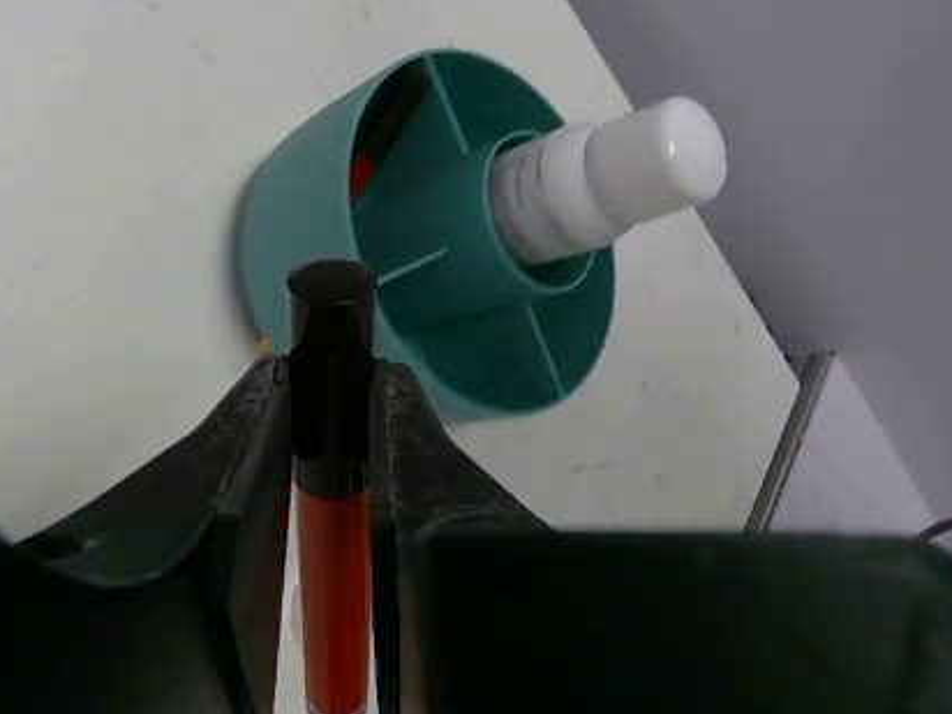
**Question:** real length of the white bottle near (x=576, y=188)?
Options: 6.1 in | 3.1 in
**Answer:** 3.1 in

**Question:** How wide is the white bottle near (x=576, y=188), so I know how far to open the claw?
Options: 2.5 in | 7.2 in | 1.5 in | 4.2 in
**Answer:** 1.5 in

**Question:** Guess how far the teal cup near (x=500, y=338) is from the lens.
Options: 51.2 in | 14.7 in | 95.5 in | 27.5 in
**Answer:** 14.7 in

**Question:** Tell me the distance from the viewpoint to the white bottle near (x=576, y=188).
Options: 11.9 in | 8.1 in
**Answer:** 11.9 in

